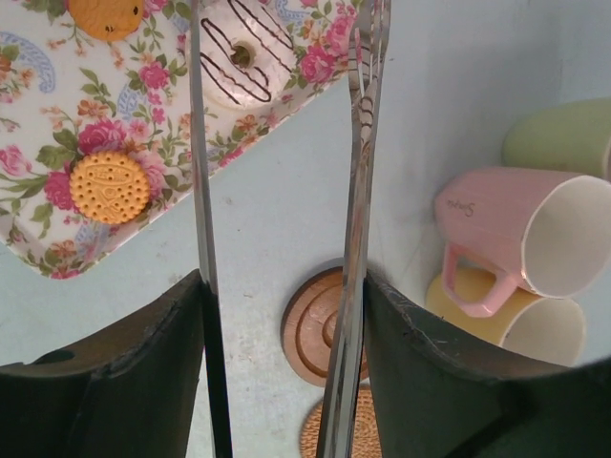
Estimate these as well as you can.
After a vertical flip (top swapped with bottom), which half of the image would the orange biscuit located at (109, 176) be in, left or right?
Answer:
left
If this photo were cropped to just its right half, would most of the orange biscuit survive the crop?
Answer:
no
